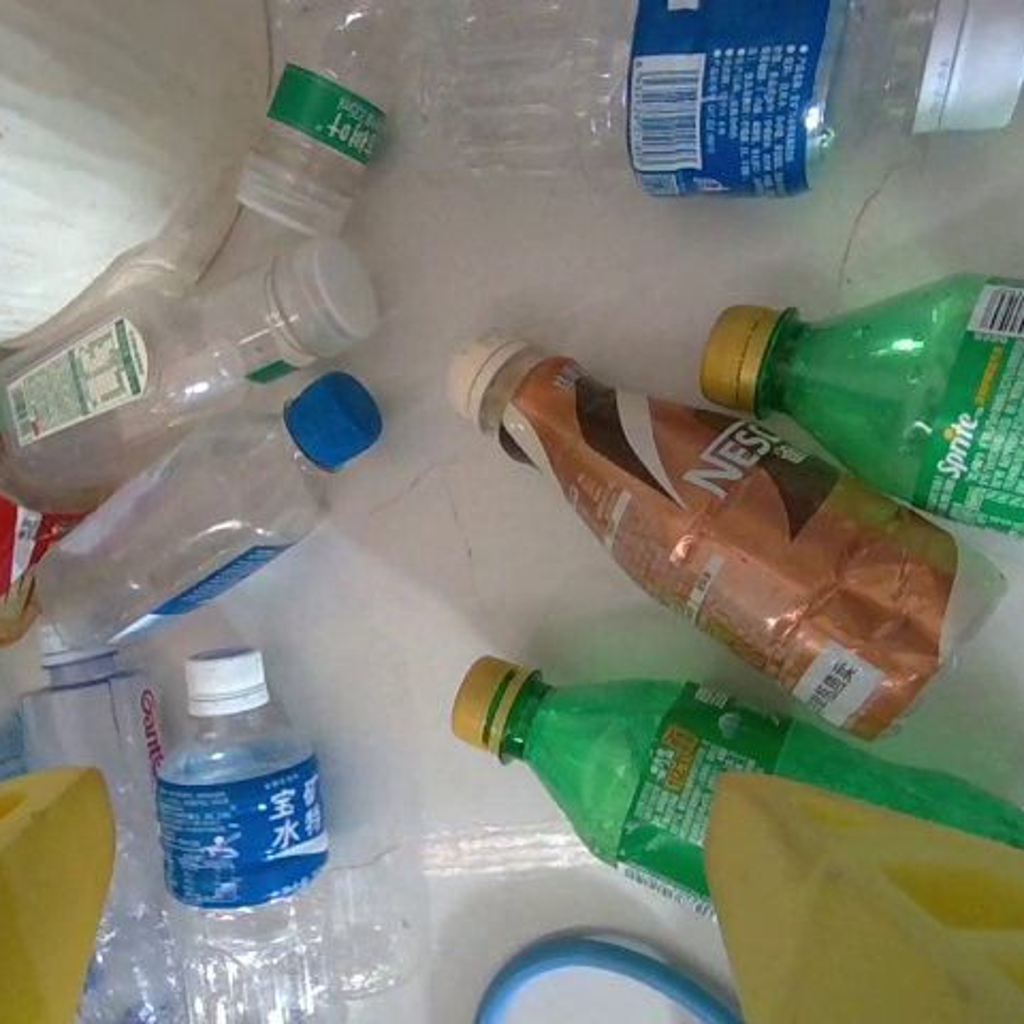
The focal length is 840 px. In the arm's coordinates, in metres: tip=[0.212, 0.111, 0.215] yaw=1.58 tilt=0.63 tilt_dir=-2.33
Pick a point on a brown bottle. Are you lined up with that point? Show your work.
Brown bottle: pixel (745, 534)
Going straight down, the gripper lands at: (671, 612)
Error right in the picture ≈ 0.020 m
Error up in the picture ≈ 0.023 m
Picture right, in the arm's axes = (cos(yaw), sin(yaw)) = (cos(1.58), sin(1.58)) = (-0.009, 1.000)
Picture up, in the arm's axes = (-sin(yaw), cos(yaw)) = (-1.000, -0.009)
Move = error right × picture right + error up × picture up = 0.020 × (-0.009, 1.000) + 0.023 × (-1.000, -0.009) = (-0.023, 0.020) m
New position = tip + move = (0.212, 0.111) + (-0.023, 0.020) = (0.189, 0.131) m
Length of the move = √((-0.023)² + 0.020²) = 0.030 m
Lined up (within 0.02 m)? 0.030 ≥ 0.02, so no
